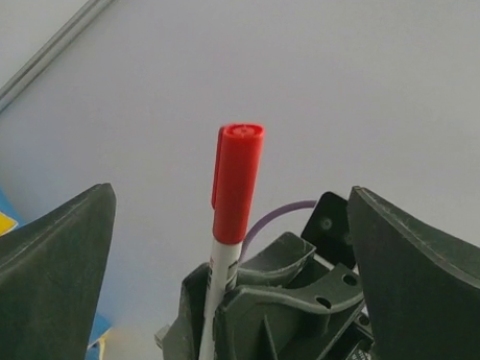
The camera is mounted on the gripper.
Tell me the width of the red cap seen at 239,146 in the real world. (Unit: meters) 0.011 meters
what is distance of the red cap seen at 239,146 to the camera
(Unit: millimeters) 120 millimeters
